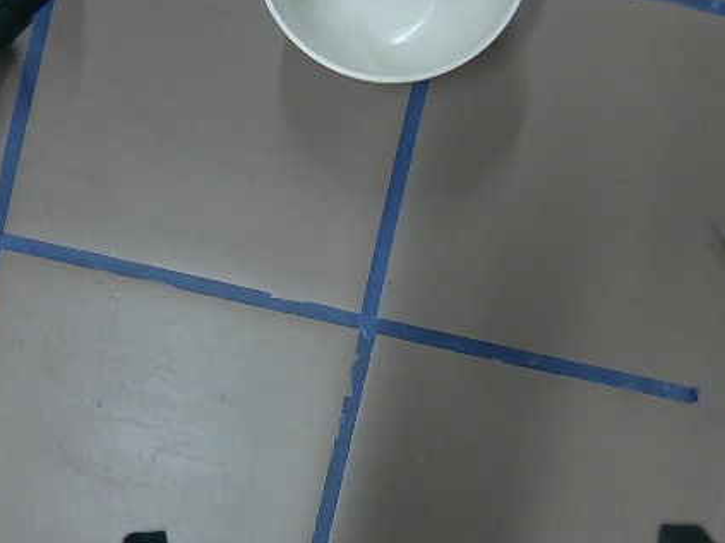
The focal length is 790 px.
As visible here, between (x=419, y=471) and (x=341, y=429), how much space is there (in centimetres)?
5.4

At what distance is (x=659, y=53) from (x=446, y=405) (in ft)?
0.83

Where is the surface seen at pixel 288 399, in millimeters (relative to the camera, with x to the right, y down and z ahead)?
(-46, 80, 494)

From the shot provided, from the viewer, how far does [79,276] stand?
494 mm

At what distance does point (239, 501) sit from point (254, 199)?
0.617 feet

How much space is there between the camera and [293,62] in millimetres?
492

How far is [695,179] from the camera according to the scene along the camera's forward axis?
49.2cm

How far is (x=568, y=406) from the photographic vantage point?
19.42 inches

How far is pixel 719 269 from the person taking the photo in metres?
0.49

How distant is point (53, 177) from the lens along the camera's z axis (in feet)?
1.62

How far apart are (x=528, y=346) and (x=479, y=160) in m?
0.12

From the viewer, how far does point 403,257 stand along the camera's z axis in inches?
19.41

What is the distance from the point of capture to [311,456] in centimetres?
49.4

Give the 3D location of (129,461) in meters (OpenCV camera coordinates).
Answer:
(-0.145, 0.119, 0.495)

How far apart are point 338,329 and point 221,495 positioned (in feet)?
0.41

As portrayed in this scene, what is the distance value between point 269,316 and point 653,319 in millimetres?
237

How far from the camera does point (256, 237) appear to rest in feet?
1.62

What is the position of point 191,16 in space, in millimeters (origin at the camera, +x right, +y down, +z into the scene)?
(-107, -160, 492)
